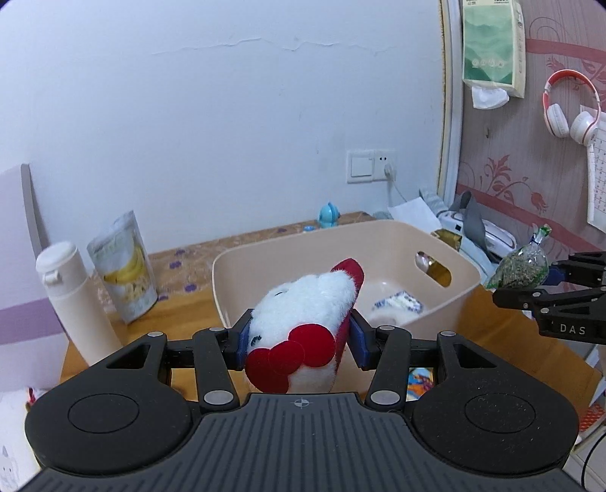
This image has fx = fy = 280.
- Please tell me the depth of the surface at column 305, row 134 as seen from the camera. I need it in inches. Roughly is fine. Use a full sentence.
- The depth of the surface at column 305, row 134 is 25 inches.
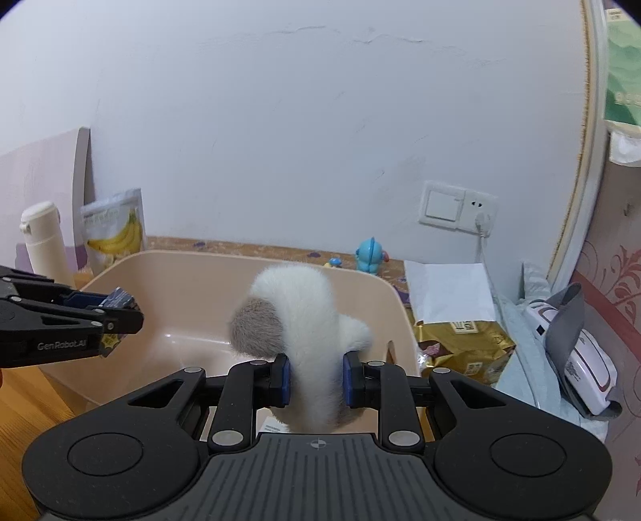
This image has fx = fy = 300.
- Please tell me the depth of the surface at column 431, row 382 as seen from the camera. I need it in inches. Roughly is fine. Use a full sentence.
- The depth of the surface at column 431, row 382 is 3 inches.
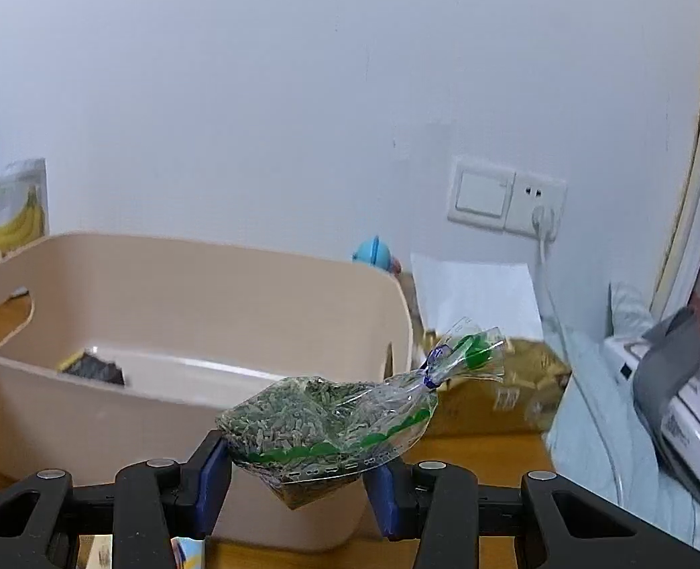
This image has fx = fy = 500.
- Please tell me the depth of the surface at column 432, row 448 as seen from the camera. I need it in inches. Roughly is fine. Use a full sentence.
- The depth of the surface at column 432, row 448 is 15 inches.
